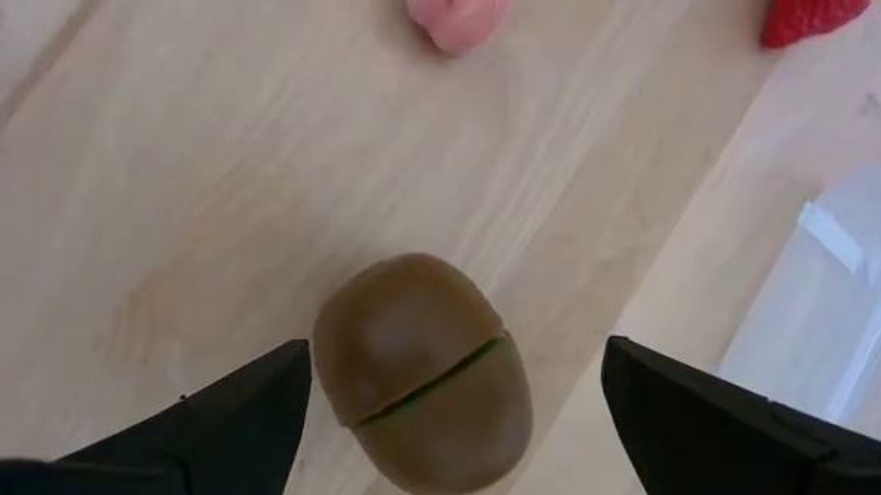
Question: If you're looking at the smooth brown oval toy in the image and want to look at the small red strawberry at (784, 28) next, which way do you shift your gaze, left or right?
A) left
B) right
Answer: B)

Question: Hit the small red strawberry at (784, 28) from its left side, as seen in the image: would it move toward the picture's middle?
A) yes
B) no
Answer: B)

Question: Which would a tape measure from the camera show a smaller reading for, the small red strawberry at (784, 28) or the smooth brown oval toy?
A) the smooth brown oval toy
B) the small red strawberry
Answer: A)

